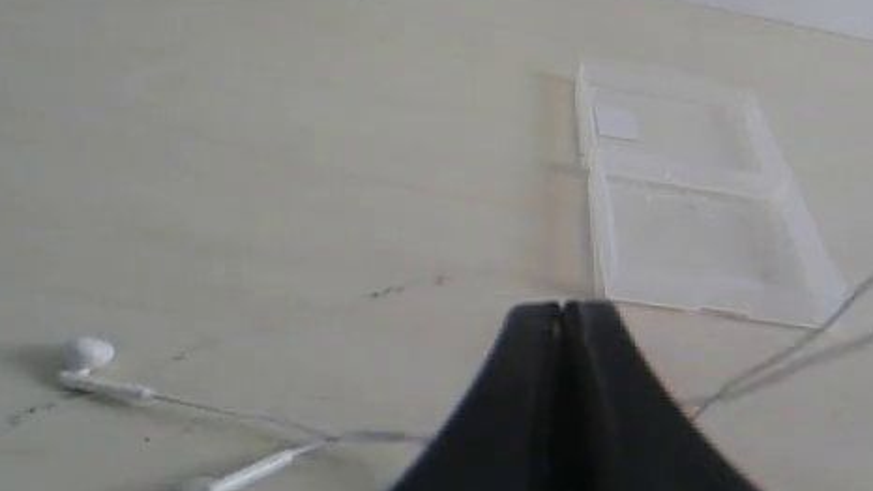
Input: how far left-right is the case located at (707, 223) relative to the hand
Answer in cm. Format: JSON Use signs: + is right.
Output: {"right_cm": 7.7}
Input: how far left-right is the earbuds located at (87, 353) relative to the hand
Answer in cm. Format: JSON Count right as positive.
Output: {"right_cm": -16.2}
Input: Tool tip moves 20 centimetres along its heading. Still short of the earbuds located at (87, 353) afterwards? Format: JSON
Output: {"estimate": false}
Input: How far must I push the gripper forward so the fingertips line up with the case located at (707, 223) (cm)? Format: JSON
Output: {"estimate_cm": 31.6}
